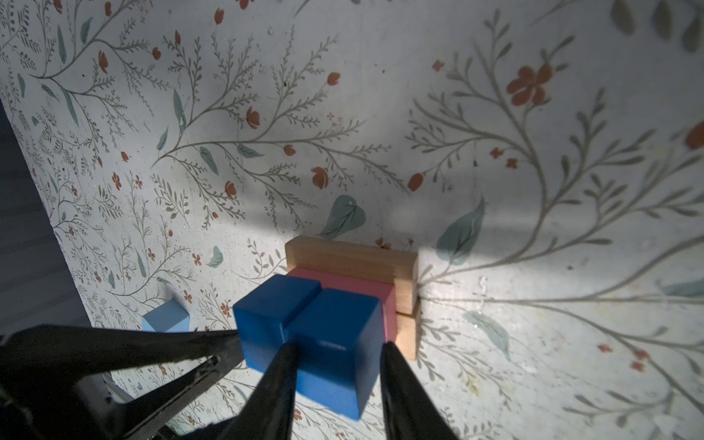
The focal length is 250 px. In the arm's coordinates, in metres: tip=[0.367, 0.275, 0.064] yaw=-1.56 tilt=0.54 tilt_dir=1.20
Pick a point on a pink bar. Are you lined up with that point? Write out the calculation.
Pink bar: pixel (365, 283)
Going straight down, the gripper lands at: (336, 355)
Offset right in the image ≈ -0.002 m
Offset up in the image ≈ 0.011 m
Image right, in the arm's axes = (cos(yaw), sin(yaw)) = (cos(-1.56), sin(-1.56)) = (0.011, -1.000)
Image up, in the arm's axes = (-sin(yaw), cos(yaw)) = (1.000, 0.011)
Move = offset right × image right + offset up × image up = -0.002 × (0.011, -1.000) + 0.011 × (1.000, 0.011) = (0.011, 0.002) m
Target = tip + move = (0.367, 0.275) + (0.011, 0.002) = (0.378, 0.277) m
Length of the move = √(0.011² + 0.002²) = 0.011 m
Lined up (within 0.02 m)? 0.011 < 0.02, so yes
